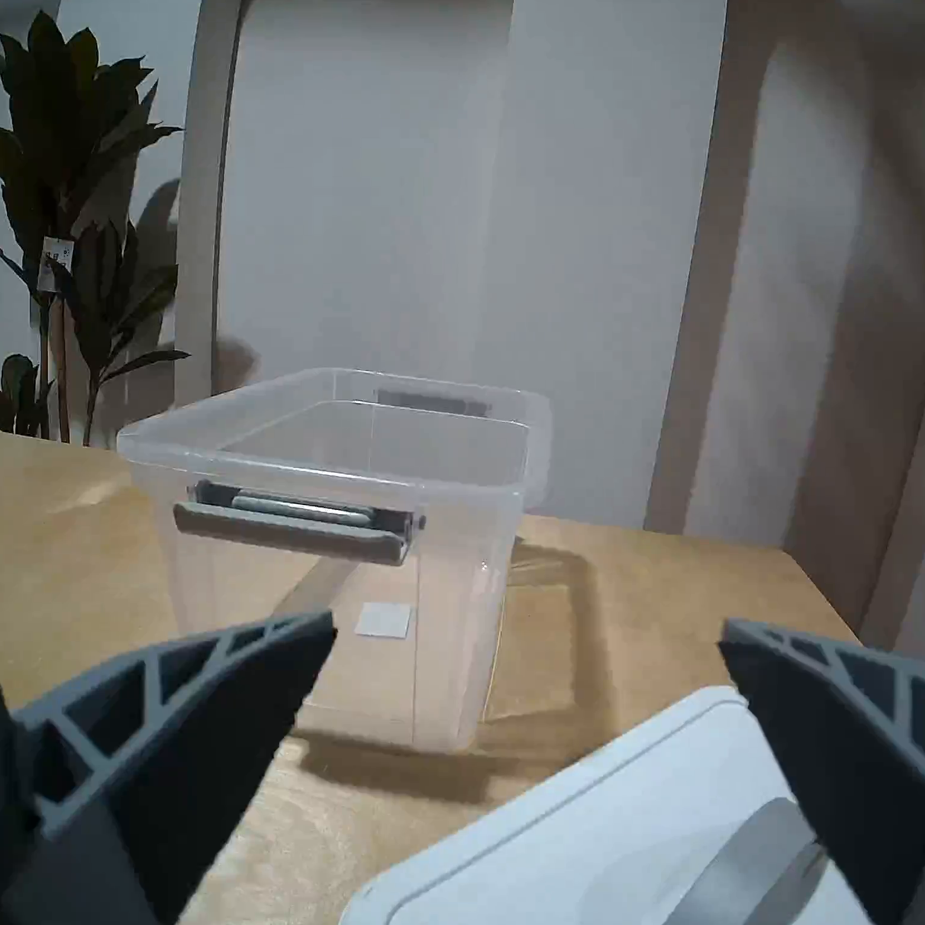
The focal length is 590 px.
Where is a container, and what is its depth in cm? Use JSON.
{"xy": [366, 496], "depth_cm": 23.8}
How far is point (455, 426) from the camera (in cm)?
49.7
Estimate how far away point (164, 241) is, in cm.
142.9
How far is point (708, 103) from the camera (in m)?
1.31
